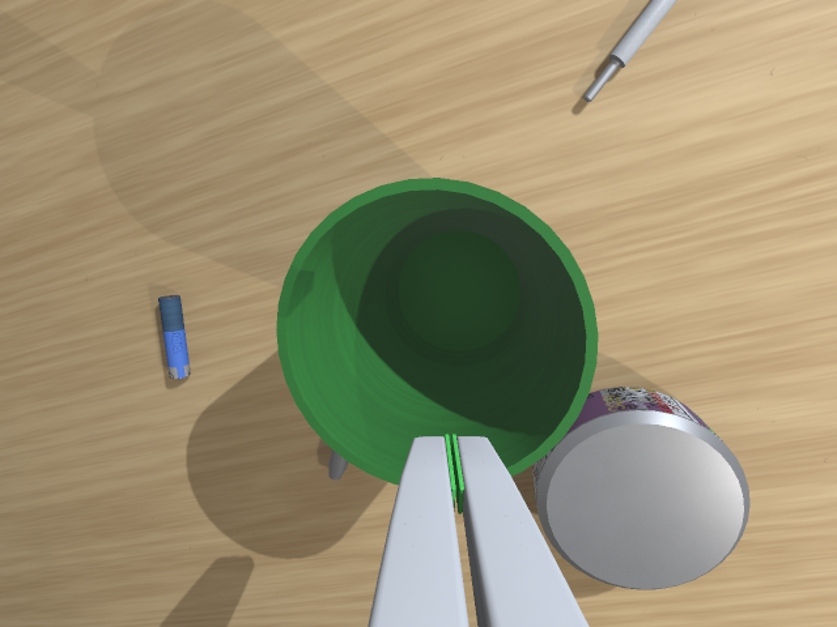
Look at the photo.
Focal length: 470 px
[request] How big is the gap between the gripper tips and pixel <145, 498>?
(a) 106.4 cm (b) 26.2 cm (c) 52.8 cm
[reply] (b) 26.2 cm
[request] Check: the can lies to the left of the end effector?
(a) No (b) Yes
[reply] (a) No
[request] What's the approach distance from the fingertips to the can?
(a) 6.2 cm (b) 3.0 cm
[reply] (a) 6.2 cm
